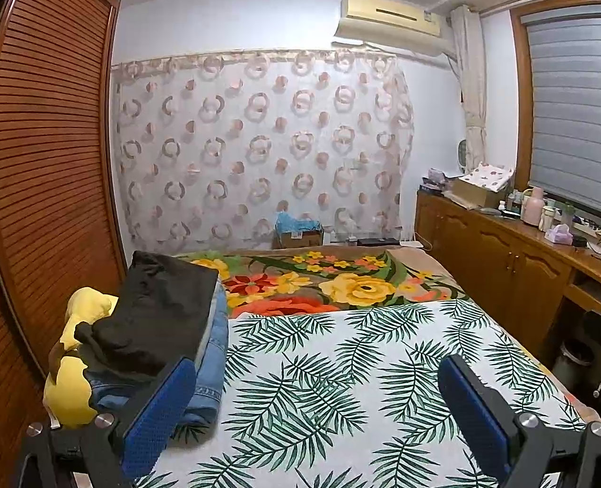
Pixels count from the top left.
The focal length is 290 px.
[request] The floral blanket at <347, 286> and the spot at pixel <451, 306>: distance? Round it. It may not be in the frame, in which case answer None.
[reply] around 68 centimetres
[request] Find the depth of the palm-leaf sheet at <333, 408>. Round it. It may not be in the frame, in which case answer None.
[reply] around 33 centimetres
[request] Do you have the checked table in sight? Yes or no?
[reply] no
